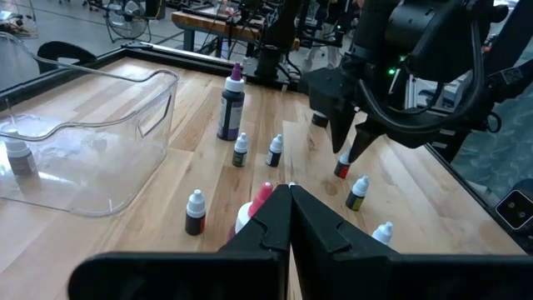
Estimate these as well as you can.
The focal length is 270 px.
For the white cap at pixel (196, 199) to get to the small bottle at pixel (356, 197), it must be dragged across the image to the right.
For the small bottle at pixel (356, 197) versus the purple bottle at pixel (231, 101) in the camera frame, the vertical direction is down.
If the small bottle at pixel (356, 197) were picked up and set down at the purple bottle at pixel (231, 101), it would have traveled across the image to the left.
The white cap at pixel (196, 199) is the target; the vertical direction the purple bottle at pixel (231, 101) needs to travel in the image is down.
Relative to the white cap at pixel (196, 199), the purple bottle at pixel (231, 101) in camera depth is farther.
